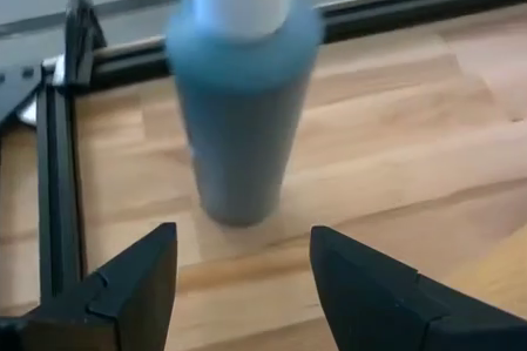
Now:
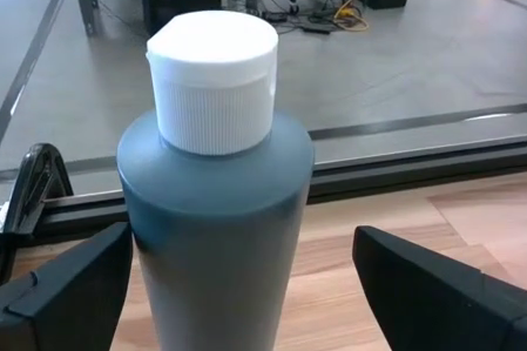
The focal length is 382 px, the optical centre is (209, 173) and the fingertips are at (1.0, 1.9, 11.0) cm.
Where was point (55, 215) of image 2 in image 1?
[103, 65]
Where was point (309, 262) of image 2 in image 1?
[325, 95]
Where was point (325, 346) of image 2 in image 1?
[330, 161]
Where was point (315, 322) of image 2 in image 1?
[324, 142]
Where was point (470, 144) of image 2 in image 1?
out of view
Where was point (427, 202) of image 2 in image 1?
[438, 36]
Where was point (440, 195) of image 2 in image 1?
[451, 29]
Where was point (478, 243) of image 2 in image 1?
[474, 72]
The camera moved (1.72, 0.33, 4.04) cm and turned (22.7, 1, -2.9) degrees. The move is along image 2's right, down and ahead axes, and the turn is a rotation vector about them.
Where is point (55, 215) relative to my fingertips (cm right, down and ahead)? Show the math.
Match in image 1: (103, 65)
Lens distortion: small
Without the rotation = (103, 65) rotated by (-22.7, -1, 2.9) degrees = (101, 214)
Shift in x = 101 - 55 = 46 px
Pixels from centre = 101 - 209 = -108 px
Depth = (focal length · move right - pixels from centre · move ahead) / shift = (382 · 1.72 - (-108) · 4.04) / 46 = (657.04 - (-436.32)) / 46 = 1093.36 / 46 = 23.8 cm
Right of the camera = (x - centre x) · depth / focal length = (55 - 209) · 23.8 / 382 = -9.6 cm
Down from the camera = (y - centre y) · depth / focal length = (215 - 173) · 23.8 / 382 = 2.6 cm
From the fingertips = (right, down, depth) - fingertips = (-9.6, 2.6, 23.8) - (1.0, 1.9, 11.0) = (-10.6, 0.7, 12.8) cm
Would closing now pinch that exact spot? no
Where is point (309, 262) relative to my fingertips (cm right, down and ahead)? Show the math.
Match in image 1: (325, 95)
Lens distortion: small
Without the rotation = (325, 95) rotated by (-22.7, -1, 2.9) degrees = (318, 254)
Shift in x = 318 - 309 = 9 px, too small to triangulate
Depth by eye ≈ 22.8 cm
Right of the camera = (x - centre x) · depth / focal length = (309 - 209) · 22.8 / 382 = 6.0 cm
Down from the camera = (y - centre y) · depth / focal length = (262 - 173) · 22.8 / 382 = 5.3 cm
From the fingertips = (right, down, depth) - fingertips = (6.0, 5.3, 22.8) - (1.0, 1.9, 11.0) = (5.0, 3.4, 11.8) cm
Would closing now pinch that exact spot? no
